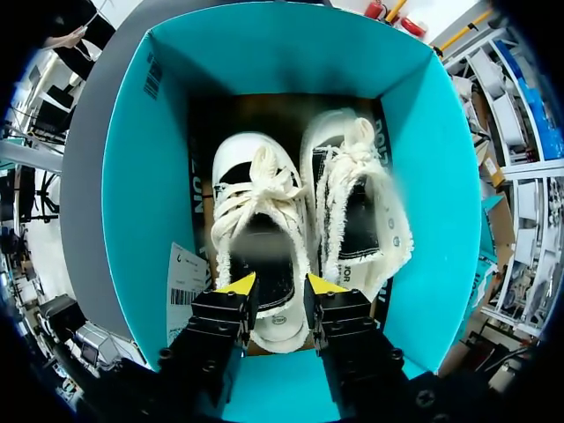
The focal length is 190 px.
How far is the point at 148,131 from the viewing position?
0.347 feet

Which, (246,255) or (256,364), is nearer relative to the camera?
(246,255)

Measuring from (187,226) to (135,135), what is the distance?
10.4cm

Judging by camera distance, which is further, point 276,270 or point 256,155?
point 256,155

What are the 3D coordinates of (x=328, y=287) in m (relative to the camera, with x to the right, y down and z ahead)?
(0.025, 0.043, 0.094)

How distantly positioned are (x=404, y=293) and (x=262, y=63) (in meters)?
0.33

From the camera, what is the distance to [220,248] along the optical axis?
0.13 metres

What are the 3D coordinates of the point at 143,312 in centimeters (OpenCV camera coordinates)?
(-9.3, 6.9, 8.3)

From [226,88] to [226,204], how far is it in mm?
159

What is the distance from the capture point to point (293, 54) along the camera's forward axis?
142mm

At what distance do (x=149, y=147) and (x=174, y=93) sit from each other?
0.08 metres

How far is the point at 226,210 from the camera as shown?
14.2cm

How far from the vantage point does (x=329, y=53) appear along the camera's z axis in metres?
0.14

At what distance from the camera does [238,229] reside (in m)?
0.14

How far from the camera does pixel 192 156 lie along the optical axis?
7.37 inches

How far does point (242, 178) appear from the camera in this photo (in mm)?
163

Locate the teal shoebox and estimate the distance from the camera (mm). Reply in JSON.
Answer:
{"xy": [133, 176], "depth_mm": 93}

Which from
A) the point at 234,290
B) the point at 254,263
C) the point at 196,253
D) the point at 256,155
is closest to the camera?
the point at 234,290
